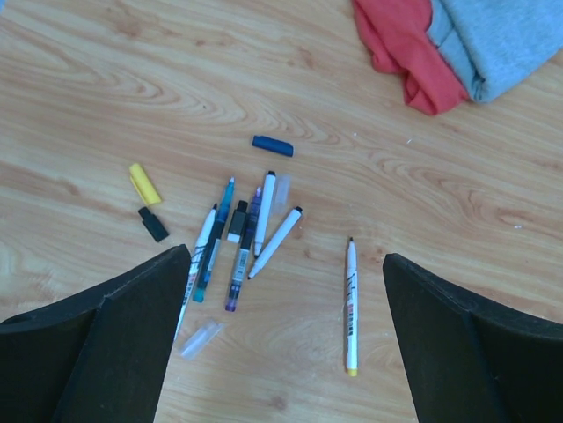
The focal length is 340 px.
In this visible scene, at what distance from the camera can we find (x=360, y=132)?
0.37 meters

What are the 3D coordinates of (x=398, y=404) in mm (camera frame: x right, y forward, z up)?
(111, 340, -190)

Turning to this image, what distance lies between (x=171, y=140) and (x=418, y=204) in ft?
0.87

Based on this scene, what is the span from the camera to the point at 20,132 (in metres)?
0.30

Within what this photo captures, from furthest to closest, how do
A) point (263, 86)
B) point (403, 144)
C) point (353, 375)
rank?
point (403, 144) > point (263, 86) > point (353, 375)

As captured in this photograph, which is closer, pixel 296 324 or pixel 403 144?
pixel 296 324

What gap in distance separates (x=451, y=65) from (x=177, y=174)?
1.046 ft

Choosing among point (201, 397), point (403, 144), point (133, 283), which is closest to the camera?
point (133, 283)

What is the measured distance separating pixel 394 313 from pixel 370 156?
265 mm

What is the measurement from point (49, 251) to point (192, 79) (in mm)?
207

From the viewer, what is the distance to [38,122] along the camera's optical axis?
309mm

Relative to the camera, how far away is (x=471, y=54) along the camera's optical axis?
1.214 feet

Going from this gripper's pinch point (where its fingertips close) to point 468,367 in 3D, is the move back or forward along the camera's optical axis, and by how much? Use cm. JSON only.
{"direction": "back", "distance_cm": 7.1}

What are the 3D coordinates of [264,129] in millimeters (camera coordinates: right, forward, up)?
(-23, 352, 87)

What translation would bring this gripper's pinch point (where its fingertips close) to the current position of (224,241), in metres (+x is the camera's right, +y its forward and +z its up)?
(-0.059, 0.179, -0.007)

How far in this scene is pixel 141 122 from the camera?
0.33m

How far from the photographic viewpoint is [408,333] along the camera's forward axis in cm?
11.8

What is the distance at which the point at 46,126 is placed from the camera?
12.19 inches

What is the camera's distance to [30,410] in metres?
0.06

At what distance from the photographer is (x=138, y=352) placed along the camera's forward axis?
101 mm

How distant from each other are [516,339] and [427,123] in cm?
37.4

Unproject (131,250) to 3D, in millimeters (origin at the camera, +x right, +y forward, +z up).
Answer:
(-141, 310, -33)

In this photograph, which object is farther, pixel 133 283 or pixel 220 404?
pixel 220 404

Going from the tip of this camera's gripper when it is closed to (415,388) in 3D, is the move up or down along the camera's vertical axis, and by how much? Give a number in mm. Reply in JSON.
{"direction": "down", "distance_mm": 38}

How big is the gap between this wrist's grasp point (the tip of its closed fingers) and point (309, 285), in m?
0.20

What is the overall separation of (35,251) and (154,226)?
0.335 ft

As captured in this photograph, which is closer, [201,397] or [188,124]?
[201,397]
